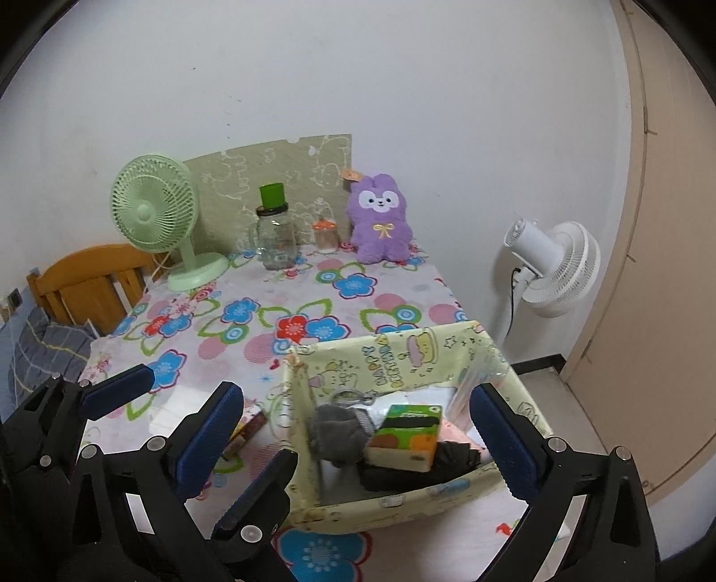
**Question:** please estimate depth for the spot at pixel (x=147, y=245)
**Answer:** 447 millimeters

**Question:** How far is the spot at pixel (x=426, y=121) from where the picture was taken?
**Answer:** 550 millimeters

**Question:** Tell me the distance from the camera to the spot at pixel (x=134, y=278).
**Answer:** 667 millimeters

